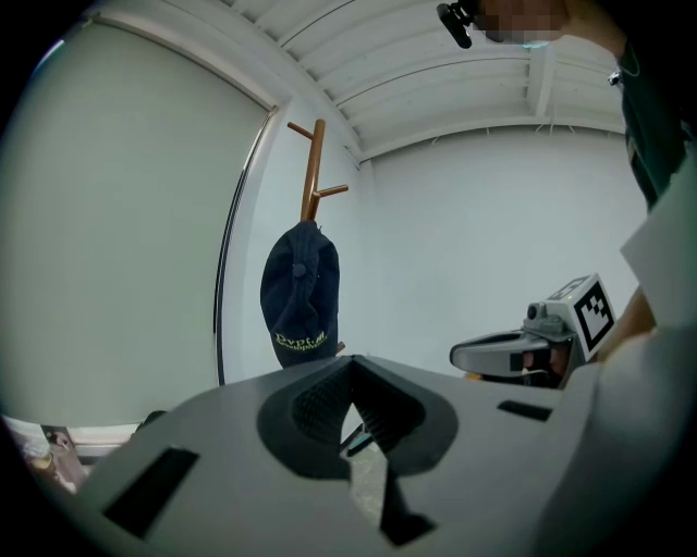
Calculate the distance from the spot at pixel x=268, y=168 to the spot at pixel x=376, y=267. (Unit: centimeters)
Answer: About 97.9cm, straight-line.
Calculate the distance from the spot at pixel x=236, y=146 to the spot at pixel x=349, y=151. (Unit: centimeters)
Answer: About 101.0cm, straight-line.
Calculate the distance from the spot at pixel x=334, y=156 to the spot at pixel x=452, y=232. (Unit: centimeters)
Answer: About 104.5cm, straight-line.
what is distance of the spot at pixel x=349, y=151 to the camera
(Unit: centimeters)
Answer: It's about 128.1cm away.
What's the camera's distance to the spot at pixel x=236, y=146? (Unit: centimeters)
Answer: The depth is 60.6cm.
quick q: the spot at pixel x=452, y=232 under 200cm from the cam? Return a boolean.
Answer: true
